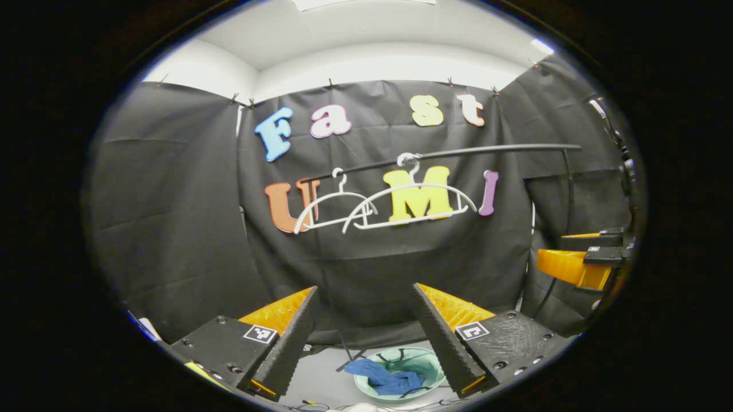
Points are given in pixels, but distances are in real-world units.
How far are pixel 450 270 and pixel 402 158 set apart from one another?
780mm

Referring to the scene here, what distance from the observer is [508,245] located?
29.70 inches

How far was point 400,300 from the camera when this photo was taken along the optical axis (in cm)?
88.7

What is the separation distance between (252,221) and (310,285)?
507mm

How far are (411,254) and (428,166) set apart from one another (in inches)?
20.04

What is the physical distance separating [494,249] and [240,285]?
4.424ft

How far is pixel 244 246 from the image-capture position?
778 millimetres

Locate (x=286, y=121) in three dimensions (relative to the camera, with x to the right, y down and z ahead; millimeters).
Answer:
(-447, -563, 839)

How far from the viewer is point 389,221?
2.883 feet

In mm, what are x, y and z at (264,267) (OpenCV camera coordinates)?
(-577, 368, 874)

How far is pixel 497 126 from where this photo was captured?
73.4 centimetres

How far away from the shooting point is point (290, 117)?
84.0cm

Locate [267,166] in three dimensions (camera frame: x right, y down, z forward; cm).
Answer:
(-53.4, -27.2, 86.4)

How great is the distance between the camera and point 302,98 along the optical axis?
2.740ft

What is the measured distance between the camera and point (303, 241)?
0.879 m

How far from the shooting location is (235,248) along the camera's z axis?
2.390 ft

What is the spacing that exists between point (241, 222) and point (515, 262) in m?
1.525

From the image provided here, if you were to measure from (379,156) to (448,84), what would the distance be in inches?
28.47
